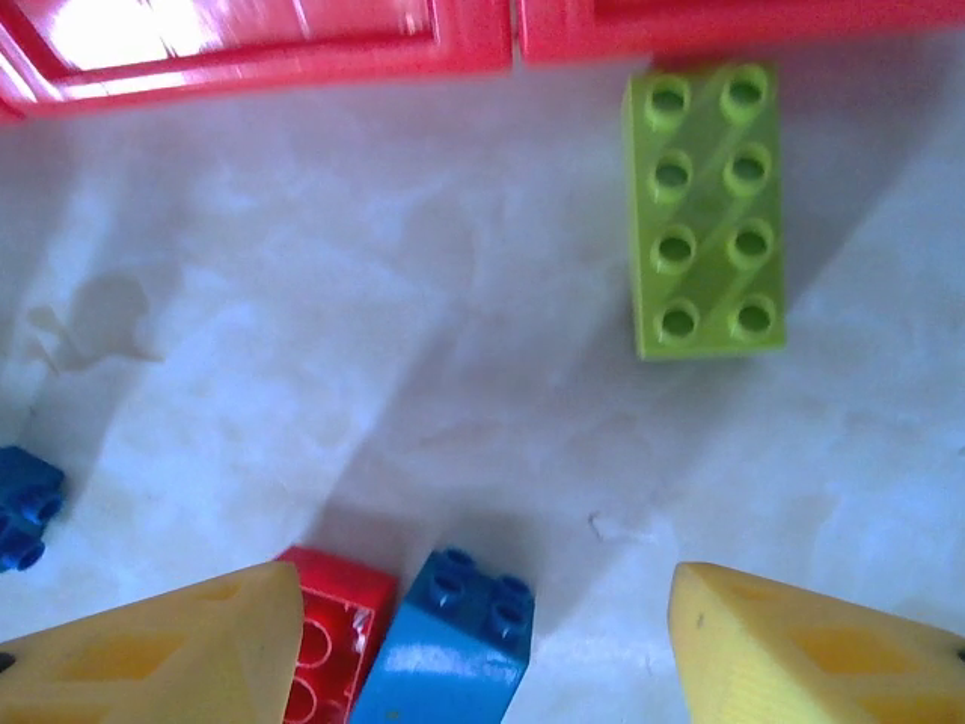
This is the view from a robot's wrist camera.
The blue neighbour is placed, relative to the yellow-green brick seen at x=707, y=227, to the left in this shot.
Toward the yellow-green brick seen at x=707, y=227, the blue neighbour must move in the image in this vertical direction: up.
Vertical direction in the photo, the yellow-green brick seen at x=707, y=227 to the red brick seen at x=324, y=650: down.
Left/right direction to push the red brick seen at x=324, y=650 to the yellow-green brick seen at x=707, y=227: right.
